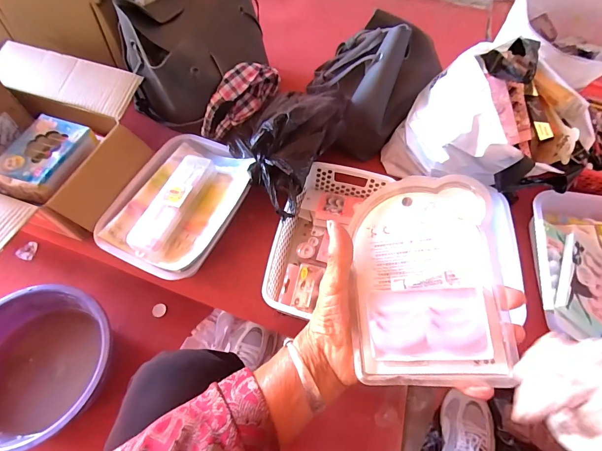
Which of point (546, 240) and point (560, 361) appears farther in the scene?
point (546, 240)

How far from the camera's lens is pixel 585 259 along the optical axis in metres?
0.553

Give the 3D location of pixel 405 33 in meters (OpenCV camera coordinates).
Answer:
(0.194, -0.358, 0.624)

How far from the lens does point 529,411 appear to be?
0.178 m

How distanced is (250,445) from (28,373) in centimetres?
69.4

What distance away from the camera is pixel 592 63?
1.952 ft

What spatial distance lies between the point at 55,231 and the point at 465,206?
694 mm

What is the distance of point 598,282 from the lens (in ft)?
1.805

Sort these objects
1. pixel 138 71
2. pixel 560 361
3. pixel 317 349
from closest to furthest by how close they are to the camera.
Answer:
pixel 560 361, pixel 317 349, pixel 138 71

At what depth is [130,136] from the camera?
68.4 cm

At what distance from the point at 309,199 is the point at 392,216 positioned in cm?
40.9

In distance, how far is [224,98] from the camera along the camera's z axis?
669 millimetres

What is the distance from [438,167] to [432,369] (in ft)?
1.634

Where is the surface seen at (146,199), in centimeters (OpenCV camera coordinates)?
(-28.8, -4.8, 62.6)

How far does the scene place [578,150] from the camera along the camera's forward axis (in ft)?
1.831

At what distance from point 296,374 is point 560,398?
0.163 metres

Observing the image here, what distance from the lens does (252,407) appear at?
240 millimetres

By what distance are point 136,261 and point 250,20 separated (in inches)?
23.44

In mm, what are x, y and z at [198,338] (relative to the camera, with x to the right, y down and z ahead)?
(-224, 248, 731)

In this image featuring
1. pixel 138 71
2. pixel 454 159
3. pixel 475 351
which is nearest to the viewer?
pixel 475 351

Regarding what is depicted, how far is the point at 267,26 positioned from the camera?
42.35 inches

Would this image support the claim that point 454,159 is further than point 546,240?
Yes
